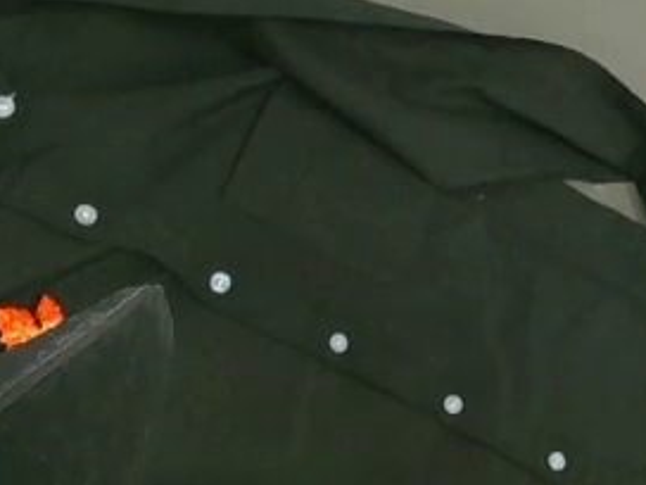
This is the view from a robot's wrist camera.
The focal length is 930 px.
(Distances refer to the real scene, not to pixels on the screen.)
(1) I'd like to know the distance between the point at (269,331) and the point at (340,381). Reply in plain English.
Solution: In the real scene, the point at (269,331) and the point at (340,381) are separated by 5 centimetres, point to point.
(2) How much farther than the point at (340,381) is the point at (566,39) from the camera? Reply in plain English.
Solution: The point at (566,39) sits deeper in the scene than the point at (340,381), by 20 centimetres.
(3) Is the point at (409,84) in excess of 47 centimetres from the lens? Write 1 for yes and 0 for no.
Solution: 1
(4) Looking at this photo, what's the depth of the point at (269,331)? Reply in plain English.
Solution: The estimated depth of the point at (269,331) from the camera is 57 centimetres.
(5) Pick the farther one: the point at (578,331) or the point at (193,288). Reply in plain English.
Solution: In terms of distance to the camera, between the point at (578,331) and the point at (193,288) the larger belongs to the point at (578,331).
(6) Check: the point at (530,433) nearer than 40 centimetres to camera? Write 1 for yes and 0 for no.
Solution: 0
